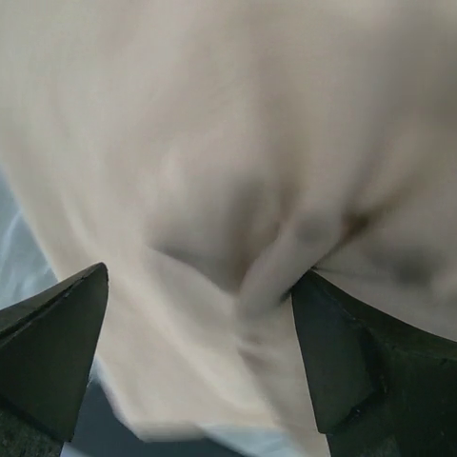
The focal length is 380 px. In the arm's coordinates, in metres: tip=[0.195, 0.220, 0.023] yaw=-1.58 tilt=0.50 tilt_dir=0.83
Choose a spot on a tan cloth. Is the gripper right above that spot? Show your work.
Tan cloth: pixel (215, 148)
Spot straight below the gripper: (209, 257)
Offset right in the picture ~ 0.003 m
Offset up in the picture ~ 0.048 m
Picture right, in the arm's axes = (cos(yaw), sin(yaw)) = (cos(-1.58), sin(-1.58)) = (-0.009, -1.000)
Picture up, in the arm's axes = (-sin(yaw), cos(yaw)) = (1.000, -0.009)
Move = offset right * picture right + offset up * picture up = 0.003 * (-0.009, -1.000) + 0.048 * (1.000, -0.009) = (0.048, -0.003) m
Goal = tip + move = (0.195, 0.220) + (0.048, -0.003) = (0.243, 0.217) m
Distance to move = sqrt(0.048**2 + (-0.003)**2) = 0.048 m
Lined up (within 0.02 m)? 0.048 >= 0.02, so no
